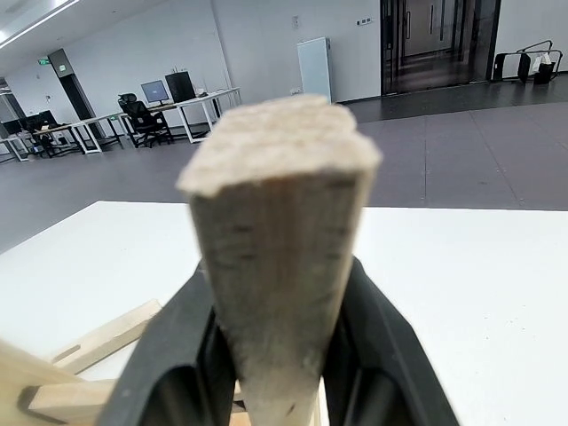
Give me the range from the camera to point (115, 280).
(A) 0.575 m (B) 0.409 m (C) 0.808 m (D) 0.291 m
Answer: B
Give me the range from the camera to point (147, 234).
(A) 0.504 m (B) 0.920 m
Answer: A
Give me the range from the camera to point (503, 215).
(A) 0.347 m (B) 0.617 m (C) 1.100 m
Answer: A
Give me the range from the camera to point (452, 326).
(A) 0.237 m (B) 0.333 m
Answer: A
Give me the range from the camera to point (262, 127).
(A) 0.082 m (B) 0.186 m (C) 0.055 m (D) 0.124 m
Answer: C
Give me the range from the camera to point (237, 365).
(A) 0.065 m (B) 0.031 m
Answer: A
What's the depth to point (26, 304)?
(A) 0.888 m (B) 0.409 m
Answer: B
